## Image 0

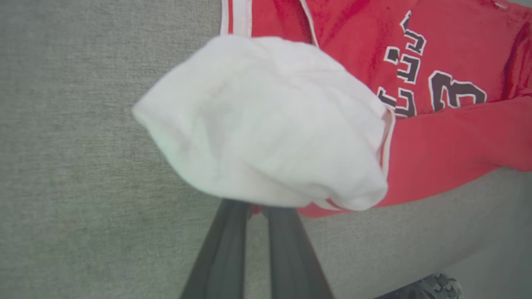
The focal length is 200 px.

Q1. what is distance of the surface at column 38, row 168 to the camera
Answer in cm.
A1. 10.6 cm

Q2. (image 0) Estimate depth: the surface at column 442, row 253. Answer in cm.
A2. 20.5 cm

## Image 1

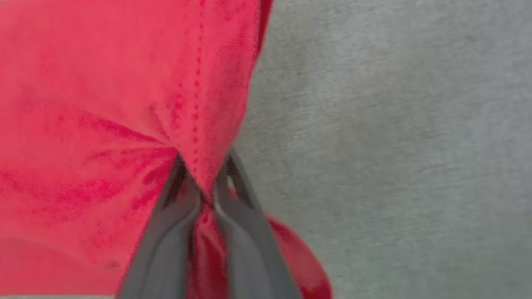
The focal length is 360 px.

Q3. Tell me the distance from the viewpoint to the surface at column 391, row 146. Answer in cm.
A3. 17.1 cm

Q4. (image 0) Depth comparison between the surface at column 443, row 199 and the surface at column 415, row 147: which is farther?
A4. The surface at column 443, row 199

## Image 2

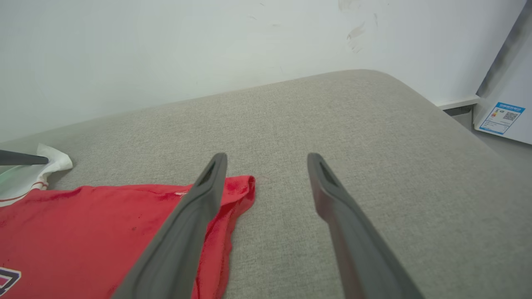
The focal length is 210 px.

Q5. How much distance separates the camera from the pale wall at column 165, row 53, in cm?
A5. 49.7 cm

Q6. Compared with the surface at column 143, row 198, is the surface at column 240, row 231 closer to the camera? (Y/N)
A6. Y

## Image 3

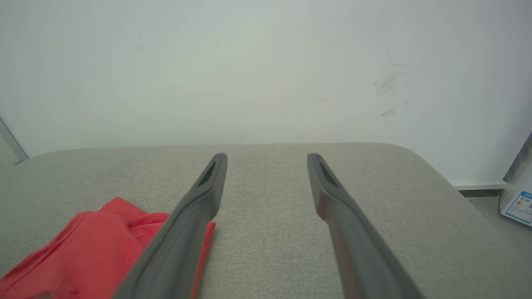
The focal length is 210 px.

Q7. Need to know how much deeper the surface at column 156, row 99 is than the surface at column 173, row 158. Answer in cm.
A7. 18.1 cm

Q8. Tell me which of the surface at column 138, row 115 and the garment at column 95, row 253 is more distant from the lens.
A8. The surface at column 138, row 115

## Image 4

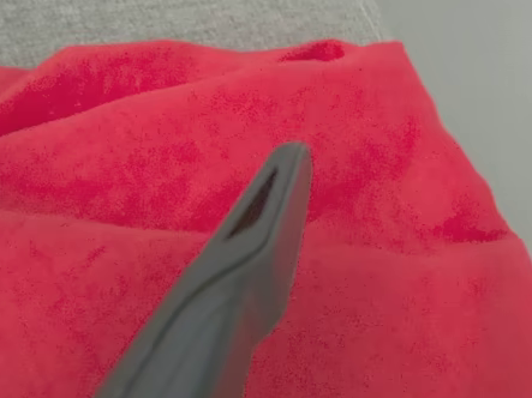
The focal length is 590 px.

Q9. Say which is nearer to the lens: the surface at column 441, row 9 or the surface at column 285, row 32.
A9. The surface at column 285, row 32

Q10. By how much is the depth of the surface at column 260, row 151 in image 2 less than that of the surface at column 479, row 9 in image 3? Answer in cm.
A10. 23.2 cm

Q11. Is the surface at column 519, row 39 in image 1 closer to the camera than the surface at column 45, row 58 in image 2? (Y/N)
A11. Y

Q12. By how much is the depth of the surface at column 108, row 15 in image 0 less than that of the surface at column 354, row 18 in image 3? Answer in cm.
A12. 40.5 cm

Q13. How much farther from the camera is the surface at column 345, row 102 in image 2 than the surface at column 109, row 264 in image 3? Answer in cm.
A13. 10.2 cm

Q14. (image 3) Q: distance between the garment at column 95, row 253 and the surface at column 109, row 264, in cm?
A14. 2.6 cm

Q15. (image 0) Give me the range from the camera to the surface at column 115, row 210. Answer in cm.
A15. 11.6 cm

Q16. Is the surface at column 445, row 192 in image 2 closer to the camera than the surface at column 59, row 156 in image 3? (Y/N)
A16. Y

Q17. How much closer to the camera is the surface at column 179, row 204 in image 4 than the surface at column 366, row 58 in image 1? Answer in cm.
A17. 2.3 cm

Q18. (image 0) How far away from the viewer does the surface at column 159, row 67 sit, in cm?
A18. 12.7 cm

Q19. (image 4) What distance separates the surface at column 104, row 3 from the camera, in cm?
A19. 17.7 cm

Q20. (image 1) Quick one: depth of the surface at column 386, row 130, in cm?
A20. 17.1 cm

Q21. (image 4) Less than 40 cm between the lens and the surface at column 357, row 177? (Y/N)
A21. Y

